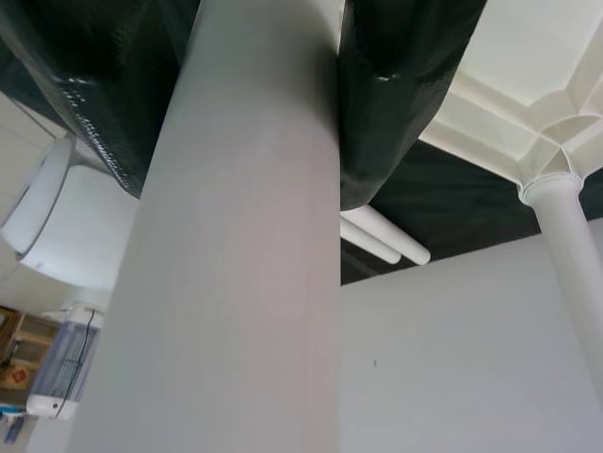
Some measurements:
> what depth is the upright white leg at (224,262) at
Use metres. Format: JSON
{"answer_m": 0.053}
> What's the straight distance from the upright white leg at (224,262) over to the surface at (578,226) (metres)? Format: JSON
{"answer_m": 0.393}
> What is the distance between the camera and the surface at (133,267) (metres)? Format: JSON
{"answer_m": 0.055}
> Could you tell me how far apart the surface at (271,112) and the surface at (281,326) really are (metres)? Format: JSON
{"answer_m": 0.033}
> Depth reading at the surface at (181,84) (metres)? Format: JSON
{"answer_m": 0.069}
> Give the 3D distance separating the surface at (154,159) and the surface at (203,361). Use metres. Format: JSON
{"answer_m": 0.033}
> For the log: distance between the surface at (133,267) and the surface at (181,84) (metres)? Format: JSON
{"answer_m": 0.035}
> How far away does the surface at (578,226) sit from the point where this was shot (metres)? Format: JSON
{"answer_m": 0.346}
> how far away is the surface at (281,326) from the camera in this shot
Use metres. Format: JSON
{"answer_m": 0.052}
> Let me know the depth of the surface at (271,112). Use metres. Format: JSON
{"answer_m": 0.061}
